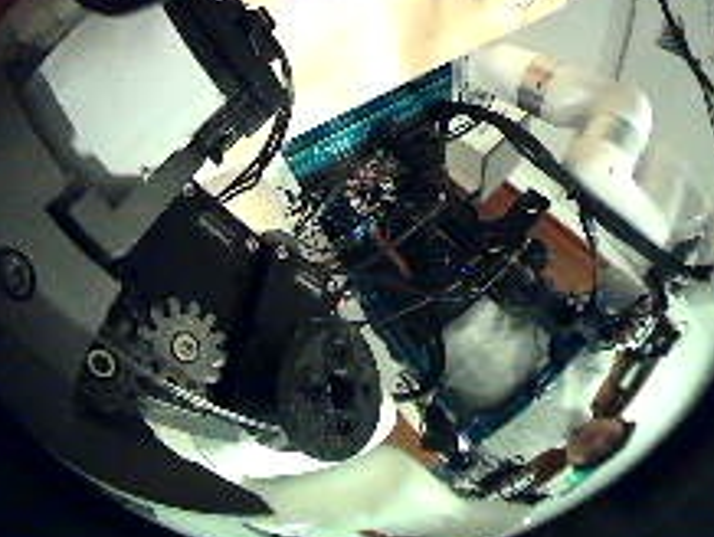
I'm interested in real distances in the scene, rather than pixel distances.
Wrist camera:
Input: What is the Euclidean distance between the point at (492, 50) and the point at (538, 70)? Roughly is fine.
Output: 8 centimetres
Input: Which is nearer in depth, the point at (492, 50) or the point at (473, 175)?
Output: the point at (492, 50)
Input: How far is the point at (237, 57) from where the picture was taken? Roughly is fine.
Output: 6 centimetres
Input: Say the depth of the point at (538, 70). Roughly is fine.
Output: 23 centimetres
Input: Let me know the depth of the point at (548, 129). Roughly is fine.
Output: 93 centimetres
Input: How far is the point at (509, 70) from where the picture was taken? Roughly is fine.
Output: 25 centimetres
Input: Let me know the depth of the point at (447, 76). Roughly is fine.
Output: 31 centimetres
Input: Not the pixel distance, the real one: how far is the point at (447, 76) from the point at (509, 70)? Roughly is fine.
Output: 11 centimetres
